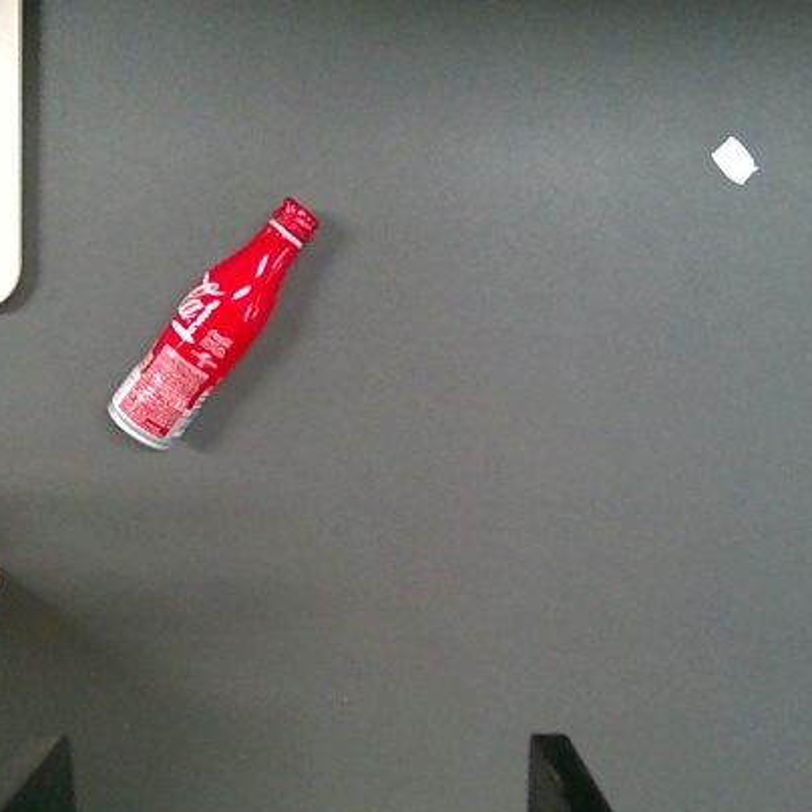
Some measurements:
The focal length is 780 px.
Input: For someone standing in front of the camera and facing it, is the bottle near <222, 316> to their right or left?
Output: right
Input: If we cropped this photo down to only its right half, would the bottle near <222, 316> still be in it?
Output: no
